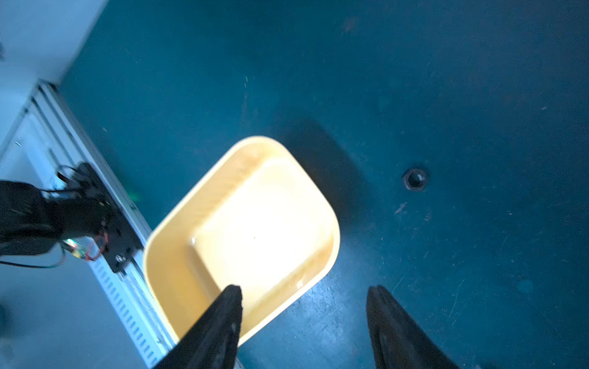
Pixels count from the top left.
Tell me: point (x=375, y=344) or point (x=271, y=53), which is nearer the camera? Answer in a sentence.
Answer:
Of point (x=375, y=344) and point (x=271, y=53), the camera is closer to point (x=375, y=344).
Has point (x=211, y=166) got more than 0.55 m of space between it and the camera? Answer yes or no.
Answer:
No
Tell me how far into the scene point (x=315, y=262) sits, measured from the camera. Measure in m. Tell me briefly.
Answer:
The camera sees point (x=315, y=262) at a depth of 0.263 m.
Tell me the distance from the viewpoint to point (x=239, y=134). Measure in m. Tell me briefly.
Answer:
The photo places point (x=239, y=134) at a depth of 0.308 m.
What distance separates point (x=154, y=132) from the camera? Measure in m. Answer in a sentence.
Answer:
From the viewpoint of this photo, point (x=154, y=132) is 0.351 m away.
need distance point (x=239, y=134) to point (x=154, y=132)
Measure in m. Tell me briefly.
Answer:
distance from point (x=239, y=134) to point (x=154, y=132) is roughly 0.162 m
